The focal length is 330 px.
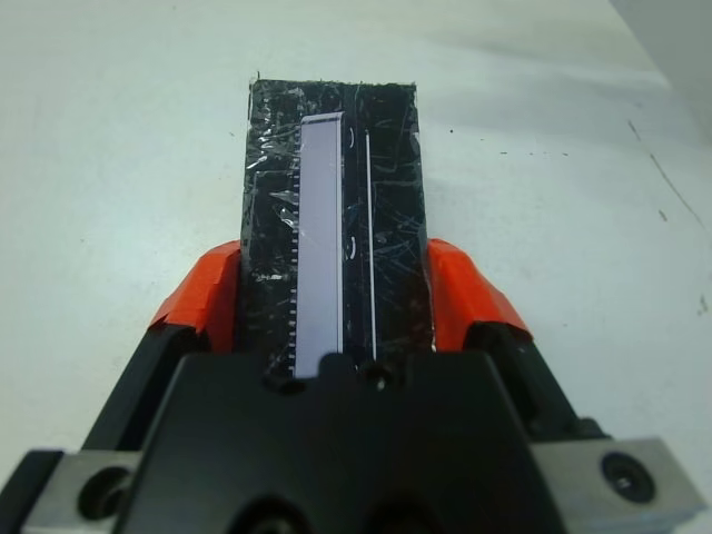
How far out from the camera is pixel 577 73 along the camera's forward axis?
240mm

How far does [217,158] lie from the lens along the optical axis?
0.627 ft

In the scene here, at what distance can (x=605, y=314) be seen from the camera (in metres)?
0.147

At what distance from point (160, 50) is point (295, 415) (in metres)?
0.302

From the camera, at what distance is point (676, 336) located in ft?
0.465

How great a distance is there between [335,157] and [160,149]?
0.130m

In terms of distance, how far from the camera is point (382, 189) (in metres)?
0.116

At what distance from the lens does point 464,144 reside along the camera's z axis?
0.656ft

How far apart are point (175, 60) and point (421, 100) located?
17.8cm

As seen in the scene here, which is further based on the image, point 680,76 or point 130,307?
point 680,76

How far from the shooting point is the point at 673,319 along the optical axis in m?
0.146

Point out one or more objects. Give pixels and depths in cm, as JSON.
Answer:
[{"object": "lid", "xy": [335, 223], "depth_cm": 11.2}]

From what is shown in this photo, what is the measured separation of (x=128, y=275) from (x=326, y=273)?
103mm

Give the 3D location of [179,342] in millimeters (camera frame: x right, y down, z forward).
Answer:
(-36, 15, 78)

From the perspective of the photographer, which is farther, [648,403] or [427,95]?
[427,95]

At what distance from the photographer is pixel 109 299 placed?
0.481ft

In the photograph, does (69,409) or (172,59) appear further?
(172,59)

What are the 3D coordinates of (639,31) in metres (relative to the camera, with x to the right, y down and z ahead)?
(0.266, -0.217, 0.277)
